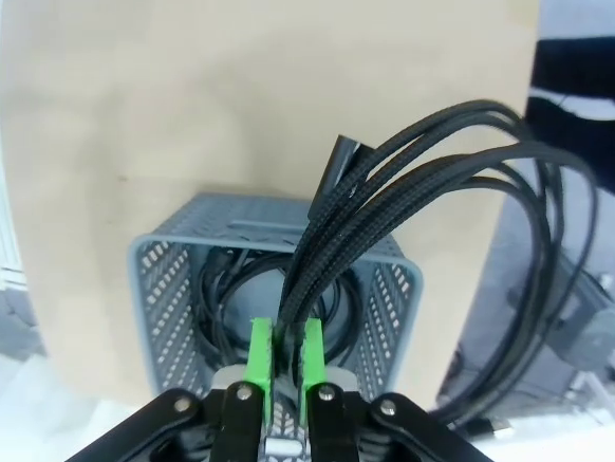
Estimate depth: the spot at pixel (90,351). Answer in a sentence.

That's 47.8 centimetres.

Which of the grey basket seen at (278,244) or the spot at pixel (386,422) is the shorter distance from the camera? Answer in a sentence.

It looks like the spot at pixel (386,422) is nearer.

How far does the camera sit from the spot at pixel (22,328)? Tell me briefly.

Roughly 163.1 centimetres from the viewpoint.

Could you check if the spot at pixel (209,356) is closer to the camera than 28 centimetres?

no

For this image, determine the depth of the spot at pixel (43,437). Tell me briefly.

126.4 centimetres from the camera.

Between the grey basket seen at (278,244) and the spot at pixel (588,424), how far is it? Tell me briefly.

Somewhere around 246.9 centimetres.

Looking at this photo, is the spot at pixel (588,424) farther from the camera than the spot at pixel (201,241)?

yes

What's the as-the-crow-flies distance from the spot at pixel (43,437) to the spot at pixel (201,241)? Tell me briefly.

Approximately 176.8 centimetres.

